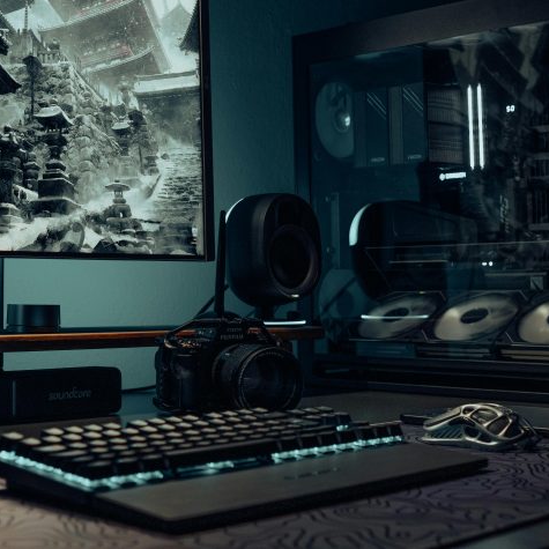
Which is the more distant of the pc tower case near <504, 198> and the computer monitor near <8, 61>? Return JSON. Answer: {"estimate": "pc tower case"}
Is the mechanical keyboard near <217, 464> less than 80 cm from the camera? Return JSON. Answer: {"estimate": false}
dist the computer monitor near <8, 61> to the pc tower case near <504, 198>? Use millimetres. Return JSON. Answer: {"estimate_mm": 728}
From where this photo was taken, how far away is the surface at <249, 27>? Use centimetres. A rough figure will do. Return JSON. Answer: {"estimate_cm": 228}
